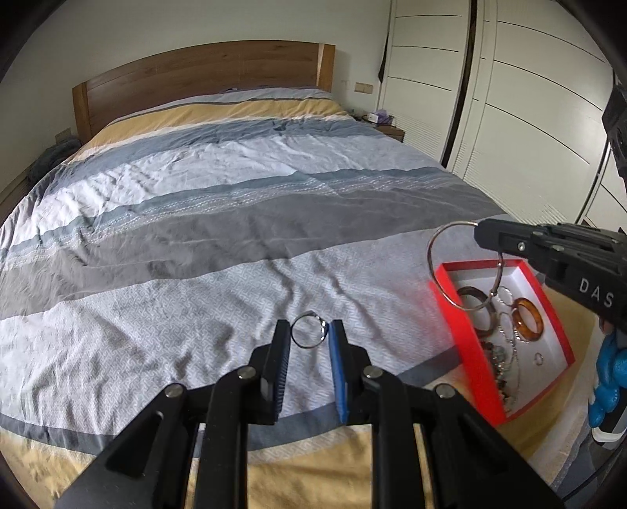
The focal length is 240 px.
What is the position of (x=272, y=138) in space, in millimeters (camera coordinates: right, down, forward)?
(-122, -408, 700)

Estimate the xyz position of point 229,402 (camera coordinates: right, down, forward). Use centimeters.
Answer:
(-2.4, 4.2, 6.1)

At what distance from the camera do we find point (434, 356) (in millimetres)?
214

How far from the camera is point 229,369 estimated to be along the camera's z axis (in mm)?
195

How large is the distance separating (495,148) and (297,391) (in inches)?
56.93

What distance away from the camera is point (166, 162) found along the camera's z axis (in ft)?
1.797

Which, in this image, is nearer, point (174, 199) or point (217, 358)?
point (217, 358)

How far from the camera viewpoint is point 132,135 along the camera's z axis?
31.20 inches

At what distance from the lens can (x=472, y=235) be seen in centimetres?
37.4

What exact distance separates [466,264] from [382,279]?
12.3cm

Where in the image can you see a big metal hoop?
(462, 266)

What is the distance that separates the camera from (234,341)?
0.217 meters

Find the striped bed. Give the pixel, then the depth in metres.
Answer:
(235, 220), 0.355 metres

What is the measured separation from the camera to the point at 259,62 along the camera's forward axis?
1.122m

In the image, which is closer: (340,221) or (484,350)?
(484,350)

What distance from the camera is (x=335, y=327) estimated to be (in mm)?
112

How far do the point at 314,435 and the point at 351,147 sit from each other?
0.753 metres

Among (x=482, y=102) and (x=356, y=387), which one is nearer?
(x=356, y=387)

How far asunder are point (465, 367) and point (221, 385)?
247 mm
